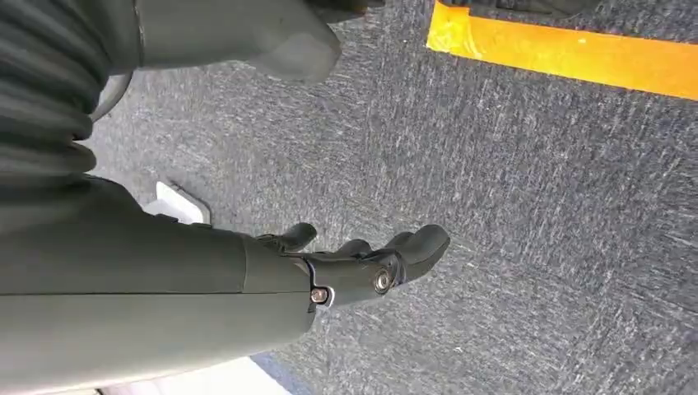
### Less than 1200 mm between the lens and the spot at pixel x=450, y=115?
Yes.

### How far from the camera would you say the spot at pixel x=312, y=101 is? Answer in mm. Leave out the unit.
788

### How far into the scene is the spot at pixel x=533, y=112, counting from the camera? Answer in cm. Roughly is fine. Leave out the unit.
54

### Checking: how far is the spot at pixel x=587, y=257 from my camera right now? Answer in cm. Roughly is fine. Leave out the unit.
56

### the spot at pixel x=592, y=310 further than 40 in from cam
No.

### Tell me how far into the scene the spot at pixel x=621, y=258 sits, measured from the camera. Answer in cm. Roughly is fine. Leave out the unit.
53

